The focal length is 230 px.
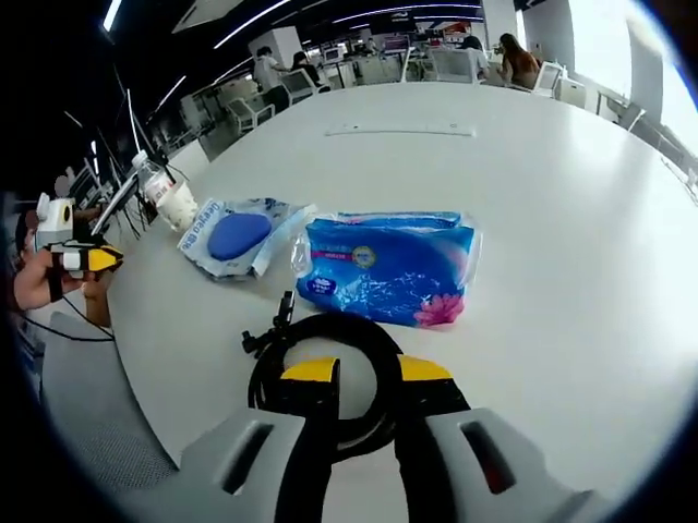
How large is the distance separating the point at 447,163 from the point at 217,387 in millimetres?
352

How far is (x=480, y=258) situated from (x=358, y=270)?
0.330 feet

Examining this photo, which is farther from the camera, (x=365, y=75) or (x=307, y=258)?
(x=365, y=75)

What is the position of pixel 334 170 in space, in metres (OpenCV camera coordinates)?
(-0.035, -0.121, 0.315)

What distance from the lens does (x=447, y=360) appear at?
0.425ft

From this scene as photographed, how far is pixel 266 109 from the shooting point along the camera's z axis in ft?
7.926

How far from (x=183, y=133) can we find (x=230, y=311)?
533.8 cm

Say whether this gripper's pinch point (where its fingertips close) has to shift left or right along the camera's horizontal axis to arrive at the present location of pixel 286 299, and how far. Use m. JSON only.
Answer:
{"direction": "left", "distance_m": 0.065}

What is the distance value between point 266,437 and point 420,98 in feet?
2.281

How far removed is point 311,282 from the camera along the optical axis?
16.9cm

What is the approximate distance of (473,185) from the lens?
0.230m

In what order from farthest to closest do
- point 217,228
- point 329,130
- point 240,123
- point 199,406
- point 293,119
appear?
point 240,123, point 293,119, point 329,130, point 217,228, point 199,406

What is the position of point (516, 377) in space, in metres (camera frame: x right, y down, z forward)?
(0.101, 0.079, 0.107)

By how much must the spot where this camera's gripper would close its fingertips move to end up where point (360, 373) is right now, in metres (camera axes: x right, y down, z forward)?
(-0.010, 0.022, 0.010)

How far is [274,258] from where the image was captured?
8.81 inches

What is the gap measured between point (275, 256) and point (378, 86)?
0.862 m

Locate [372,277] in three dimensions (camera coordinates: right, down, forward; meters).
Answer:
(0.010, 0.017, 0.176)

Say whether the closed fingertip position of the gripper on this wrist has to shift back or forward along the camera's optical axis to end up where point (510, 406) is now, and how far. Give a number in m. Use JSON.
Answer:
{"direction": "back", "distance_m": 0.032}

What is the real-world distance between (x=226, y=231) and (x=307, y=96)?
2.850 m

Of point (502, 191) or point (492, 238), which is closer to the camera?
point (492, 238)

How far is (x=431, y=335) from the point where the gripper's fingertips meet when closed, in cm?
4.0

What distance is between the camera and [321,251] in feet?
0.613

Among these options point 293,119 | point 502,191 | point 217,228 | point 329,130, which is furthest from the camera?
point 293,119

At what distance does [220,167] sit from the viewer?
0.512 metres

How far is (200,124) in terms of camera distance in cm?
339.2

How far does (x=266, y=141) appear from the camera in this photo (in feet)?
1.746

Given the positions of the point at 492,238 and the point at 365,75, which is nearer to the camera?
the point at 492,238
